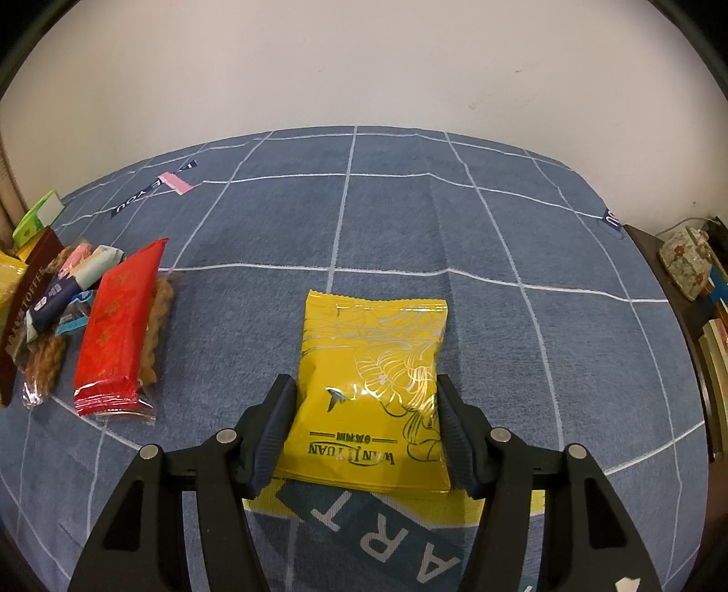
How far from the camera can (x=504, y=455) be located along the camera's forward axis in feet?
0.213

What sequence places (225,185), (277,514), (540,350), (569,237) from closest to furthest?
(277,514)
(540,350)
(569,237)
(225,185)

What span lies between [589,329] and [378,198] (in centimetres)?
18.8

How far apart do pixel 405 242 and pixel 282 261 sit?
0.269ft

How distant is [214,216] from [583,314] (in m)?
0.299

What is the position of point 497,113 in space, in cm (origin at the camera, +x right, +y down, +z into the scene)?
(19.3, -28.1, 29.4)

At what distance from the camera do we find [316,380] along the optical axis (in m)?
0.108

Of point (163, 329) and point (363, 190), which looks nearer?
point (163, 329)

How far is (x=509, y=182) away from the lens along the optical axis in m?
0.249

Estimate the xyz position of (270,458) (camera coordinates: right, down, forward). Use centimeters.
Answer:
(-3.0, 4.8, 7.8)

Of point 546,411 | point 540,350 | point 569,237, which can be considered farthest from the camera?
point 569,237

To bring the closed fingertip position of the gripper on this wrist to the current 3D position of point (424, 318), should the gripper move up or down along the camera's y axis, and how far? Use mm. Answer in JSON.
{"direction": "up", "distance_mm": 32}

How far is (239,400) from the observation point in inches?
4.70

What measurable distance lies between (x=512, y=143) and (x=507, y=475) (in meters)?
0.438

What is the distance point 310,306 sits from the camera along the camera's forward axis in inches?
5.40

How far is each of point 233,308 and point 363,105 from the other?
1.099 ft

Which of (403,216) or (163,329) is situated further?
(403,216)

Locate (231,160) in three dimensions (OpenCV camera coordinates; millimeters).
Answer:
(-163, -186, 284)

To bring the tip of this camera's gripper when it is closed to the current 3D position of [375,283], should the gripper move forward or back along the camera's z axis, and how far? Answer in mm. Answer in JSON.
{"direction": "forward", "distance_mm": 33}

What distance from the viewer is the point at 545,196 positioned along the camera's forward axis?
240mm

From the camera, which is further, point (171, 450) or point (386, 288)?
point (386, 288)

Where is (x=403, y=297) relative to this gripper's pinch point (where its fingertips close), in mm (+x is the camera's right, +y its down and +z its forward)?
(22, -44, 27)

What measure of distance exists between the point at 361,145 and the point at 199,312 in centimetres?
25.7

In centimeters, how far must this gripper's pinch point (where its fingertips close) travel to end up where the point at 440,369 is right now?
3.7

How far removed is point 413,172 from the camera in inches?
9.70

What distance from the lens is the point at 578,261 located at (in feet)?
0.591

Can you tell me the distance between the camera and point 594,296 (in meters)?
0.158
